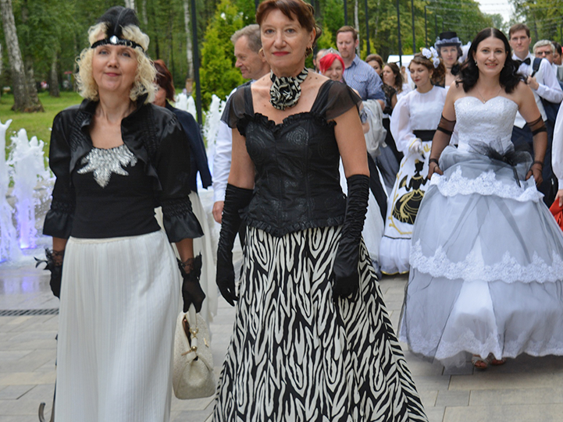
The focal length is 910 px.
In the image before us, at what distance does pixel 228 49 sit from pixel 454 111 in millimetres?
22723

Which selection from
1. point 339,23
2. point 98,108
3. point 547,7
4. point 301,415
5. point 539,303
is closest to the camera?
point 301,415

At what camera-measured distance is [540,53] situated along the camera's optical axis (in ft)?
32.2

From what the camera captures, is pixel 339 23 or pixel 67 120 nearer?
pixel 67 120

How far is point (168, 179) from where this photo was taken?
4.08 m

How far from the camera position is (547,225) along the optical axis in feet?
19.2

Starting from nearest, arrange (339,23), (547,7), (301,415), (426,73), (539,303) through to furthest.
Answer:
(301,415)
(539,303)
(426,73)
(339,23)
(547,7)

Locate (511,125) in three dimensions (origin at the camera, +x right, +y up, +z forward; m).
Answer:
(1.57, 0.58, 6.14)

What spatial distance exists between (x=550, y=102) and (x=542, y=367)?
13.0ft

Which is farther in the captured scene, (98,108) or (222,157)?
(222,157)

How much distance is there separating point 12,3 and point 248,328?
129 feet

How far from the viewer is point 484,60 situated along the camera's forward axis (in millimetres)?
6058

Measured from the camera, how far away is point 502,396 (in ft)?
17.5

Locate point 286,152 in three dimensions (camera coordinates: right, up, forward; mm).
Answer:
(19, 232, 3577)

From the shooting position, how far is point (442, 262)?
5745 mm

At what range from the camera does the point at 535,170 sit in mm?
6064

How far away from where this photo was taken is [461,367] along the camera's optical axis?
19.5 feet

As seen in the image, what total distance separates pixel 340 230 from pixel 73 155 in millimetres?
1277

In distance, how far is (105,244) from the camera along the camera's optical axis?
3972mm

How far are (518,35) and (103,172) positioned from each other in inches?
248

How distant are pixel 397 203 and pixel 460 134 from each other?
2.76 m

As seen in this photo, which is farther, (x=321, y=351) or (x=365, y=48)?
(x=365, y=48)

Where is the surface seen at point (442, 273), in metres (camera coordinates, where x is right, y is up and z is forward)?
(1.02, -0.39, 5.71)
